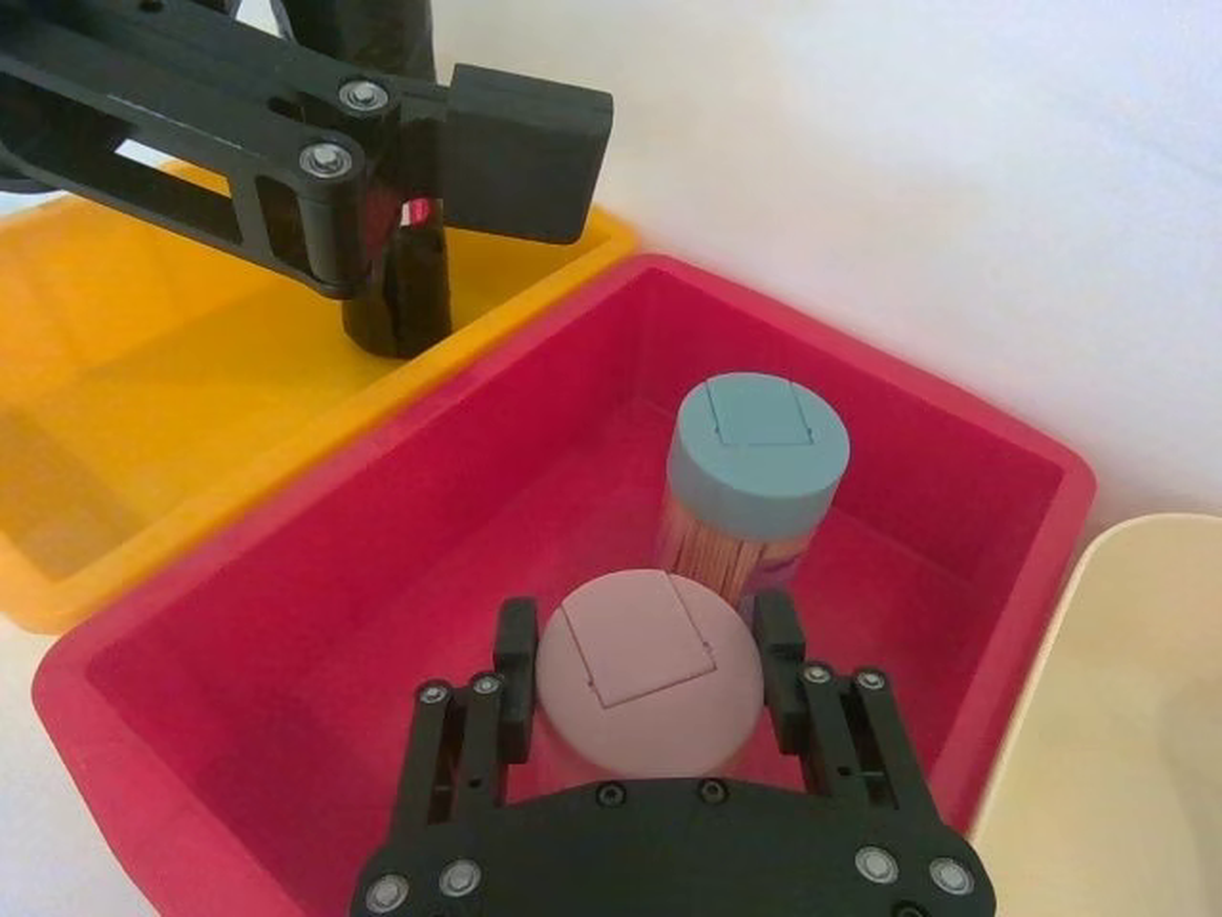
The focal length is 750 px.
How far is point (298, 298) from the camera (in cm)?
35.2
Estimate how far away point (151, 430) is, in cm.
29.7
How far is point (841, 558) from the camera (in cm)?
27.8
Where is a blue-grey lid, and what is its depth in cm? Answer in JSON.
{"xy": [757, 463], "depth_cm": 20.0}
